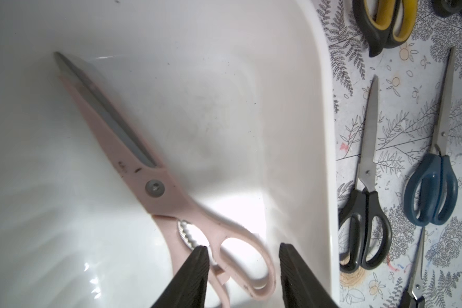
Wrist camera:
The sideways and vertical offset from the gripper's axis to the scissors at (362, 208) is 0.11 m to the right and 0.03 m down.
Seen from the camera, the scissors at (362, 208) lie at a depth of 0.17 m.
